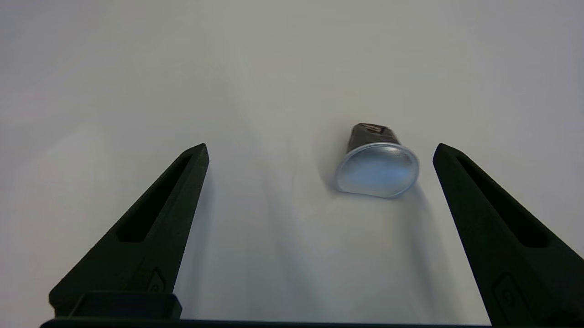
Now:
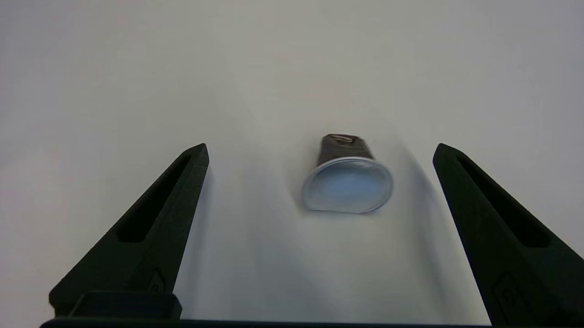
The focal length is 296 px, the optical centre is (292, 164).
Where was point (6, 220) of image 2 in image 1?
[48, 188]
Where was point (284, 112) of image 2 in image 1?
[301, 103]
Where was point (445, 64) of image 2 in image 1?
[456, 65]
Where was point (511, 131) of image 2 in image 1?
[515, 131]
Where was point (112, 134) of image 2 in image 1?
[142, 116]
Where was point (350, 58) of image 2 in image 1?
[365, 55]
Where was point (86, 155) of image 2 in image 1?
[118, 133]
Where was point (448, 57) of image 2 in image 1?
[459, 59]
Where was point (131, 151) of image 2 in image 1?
[159, 132]
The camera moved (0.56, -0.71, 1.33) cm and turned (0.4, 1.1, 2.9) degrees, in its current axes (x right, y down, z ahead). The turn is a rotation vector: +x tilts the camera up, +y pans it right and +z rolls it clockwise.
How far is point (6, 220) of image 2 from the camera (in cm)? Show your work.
Match in image 1: (48, 188)
Lens distortion: small
With the camera's turn undone = (48, 188) rotated by (-0.4, -1.1, -2.9) degrees = (40, 203)
Disparity in x = 40 − 6 = 34 px
Pixels from centre = 40 − 292 = -252 px
Depth = (focal length × move right − pixels from centre × move ahead) / disparity = (296 × 0.56 − (-252) × 1.33) / 34 = (165.76 − (-335.16)) / 34 = 500.92 / 34 = 14.7 cm
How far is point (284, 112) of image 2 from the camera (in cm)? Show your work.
Match in image 1: (301, 103)
Lens distortion: small
With the camera's turn undone = (301, 103) rotated by (-0.4, -1.1, -2.9) degrees = (292, 105)
Disparity in x = 292 − 284 = 8 px, too small to triangulate
Depth by eye ≈ 18.7 cm
